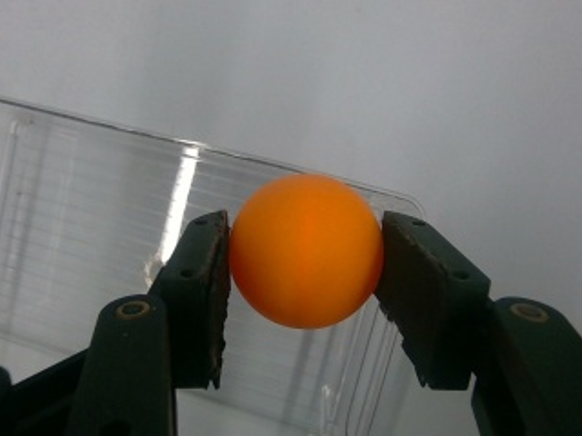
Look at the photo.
Prompt: How much distance separates the camera from the small round orange ball at column 306, row 249?
[A] 2.3 centimeters
[B] 4.3 centimeters
[C] 1.2 centimeters
[D] 8.0 centimeters
Response: D

Prompt: How far from the point at column 473, row 115 is the small round orange ball at column 306, row 249?
[A] 19.7 centimeters
[B] 84.9 centimeters
[C] 40.9 centimeters
[D] 176.1 centimeters
Response: A

Prompt: What is the distance between the camera and the point at column 31, row 75?
[A] 91.6 centimeters
[B] 171.4 centimeters
[C] 26.1 centimeters
[D] 48.9 centimeters
Response: C

Prompt: Which is nearer in depth, the point at column 437, row 64 or the point at column 204, row 344?
[A] the point at column 204, row 344
[B] the point at column 437, row 64
Response: A

